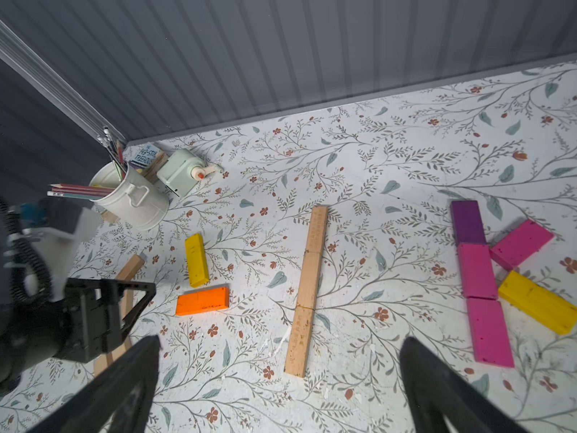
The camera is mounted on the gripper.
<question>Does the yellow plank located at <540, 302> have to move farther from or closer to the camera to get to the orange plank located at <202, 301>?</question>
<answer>farther</answer>
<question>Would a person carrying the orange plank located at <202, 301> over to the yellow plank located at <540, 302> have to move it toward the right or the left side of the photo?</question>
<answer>right</answer>
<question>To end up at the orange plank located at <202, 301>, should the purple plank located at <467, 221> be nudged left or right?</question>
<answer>left</answer>
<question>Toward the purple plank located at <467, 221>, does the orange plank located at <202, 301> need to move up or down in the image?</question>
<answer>up</answer>
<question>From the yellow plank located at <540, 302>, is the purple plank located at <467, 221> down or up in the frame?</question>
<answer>up</answer>
